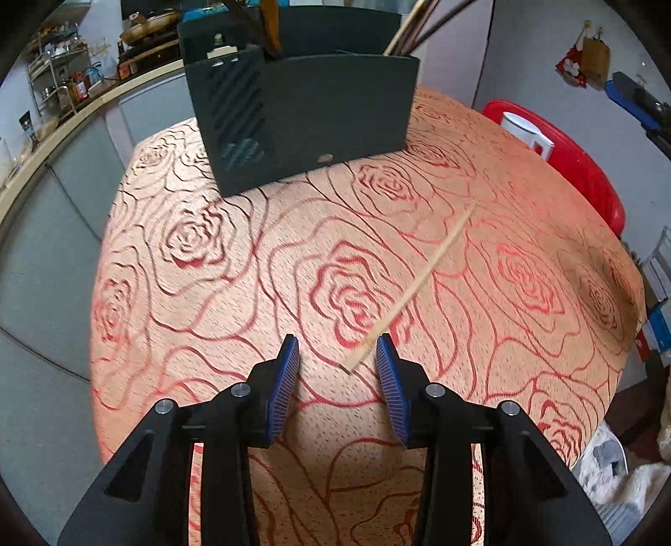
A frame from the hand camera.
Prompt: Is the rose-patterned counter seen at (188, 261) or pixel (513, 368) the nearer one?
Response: Pixel (513, 368)

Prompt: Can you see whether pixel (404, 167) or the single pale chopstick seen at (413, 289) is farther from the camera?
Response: Pixel (404, 167)

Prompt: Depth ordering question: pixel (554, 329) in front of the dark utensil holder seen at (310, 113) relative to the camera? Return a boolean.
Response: True

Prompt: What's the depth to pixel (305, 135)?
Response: Around 199mm

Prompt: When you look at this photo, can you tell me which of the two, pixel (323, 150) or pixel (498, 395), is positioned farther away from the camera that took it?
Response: Pixel (323, 150)

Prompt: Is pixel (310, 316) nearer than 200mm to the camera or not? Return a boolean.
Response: True

